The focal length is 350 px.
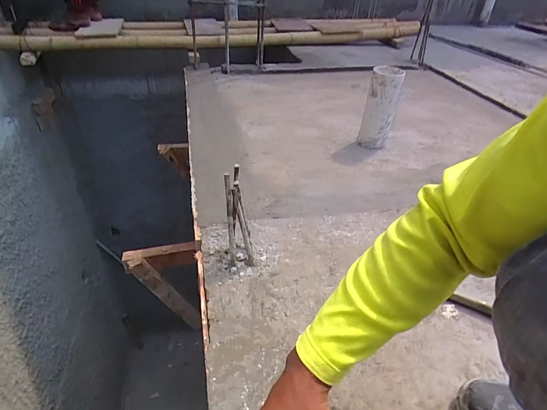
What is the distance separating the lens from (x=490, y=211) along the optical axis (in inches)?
10.29

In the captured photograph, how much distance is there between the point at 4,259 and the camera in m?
1.940

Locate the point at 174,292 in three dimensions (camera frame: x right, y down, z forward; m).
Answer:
(-0.371, 0.328, 1.305)

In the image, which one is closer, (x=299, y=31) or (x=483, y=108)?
(x=483, y=108)

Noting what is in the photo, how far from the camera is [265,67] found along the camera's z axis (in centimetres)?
173.1

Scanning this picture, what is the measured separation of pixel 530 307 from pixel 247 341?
416mm

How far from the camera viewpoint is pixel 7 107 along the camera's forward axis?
7.615ft

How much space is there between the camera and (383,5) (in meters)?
2.213

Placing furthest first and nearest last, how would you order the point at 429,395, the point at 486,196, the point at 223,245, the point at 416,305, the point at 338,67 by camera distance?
the point at 338,67 > the point at 223,245 > the point at 429,395 > the point at 416,305 > the point at 486,196

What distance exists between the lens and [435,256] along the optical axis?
314mm

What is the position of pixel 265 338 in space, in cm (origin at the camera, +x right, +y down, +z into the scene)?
(-1.3, 20.4, 53.2)

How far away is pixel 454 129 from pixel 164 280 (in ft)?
3.826

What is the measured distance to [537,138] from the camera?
22.6 centimetres

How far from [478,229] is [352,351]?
15.8 cm

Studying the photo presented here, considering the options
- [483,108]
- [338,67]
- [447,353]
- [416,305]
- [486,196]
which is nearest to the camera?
[486,196]

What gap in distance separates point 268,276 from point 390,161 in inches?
23.52

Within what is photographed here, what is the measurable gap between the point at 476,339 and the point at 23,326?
2417 millimetres

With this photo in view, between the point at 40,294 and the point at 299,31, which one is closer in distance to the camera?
the point at 299,31

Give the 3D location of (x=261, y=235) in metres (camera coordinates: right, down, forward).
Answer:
(-0.024, 0.064, 0.723)

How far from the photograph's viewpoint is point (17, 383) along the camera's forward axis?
1.960 metres

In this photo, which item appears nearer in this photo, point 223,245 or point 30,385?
point 223,245

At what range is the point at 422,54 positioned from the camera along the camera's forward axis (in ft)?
5.848

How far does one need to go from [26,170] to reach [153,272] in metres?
1.781
